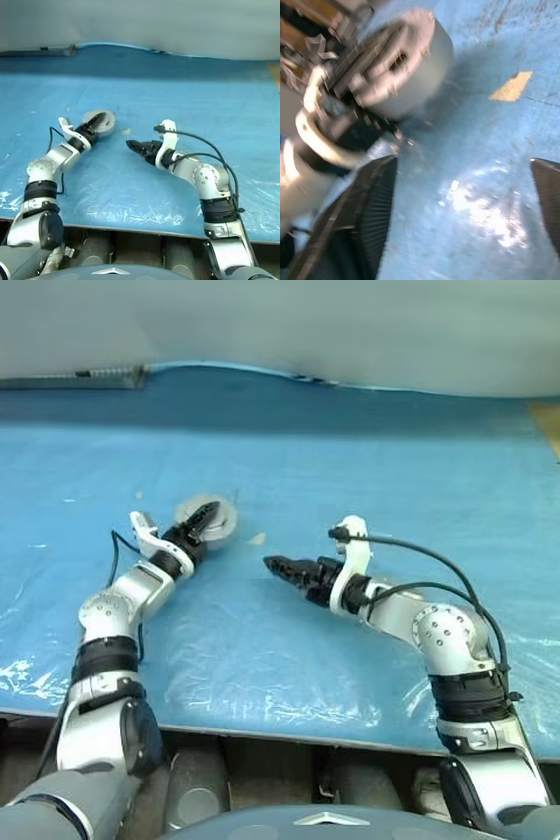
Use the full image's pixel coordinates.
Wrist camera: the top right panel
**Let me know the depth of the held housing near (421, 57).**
Roughly 6.0 inches.

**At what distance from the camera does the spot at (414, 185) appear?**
Roughly 8.2 inches.

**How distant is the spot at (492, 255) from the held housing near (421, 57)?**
Roughly 5.0 inches.

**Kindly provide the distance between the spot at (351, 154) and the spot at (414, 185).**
Roughly 2.4 inches.

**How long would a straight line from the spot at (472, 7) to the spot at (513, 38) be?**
Roughly 4.1 inches.

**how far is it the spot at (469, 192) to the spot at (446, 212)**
Roughly 0.9 inches.

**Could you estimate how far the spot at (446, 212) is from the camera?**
Roughly 6.6 inches.

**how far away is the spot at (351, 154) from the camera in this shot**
Roughly 7.9 inches.

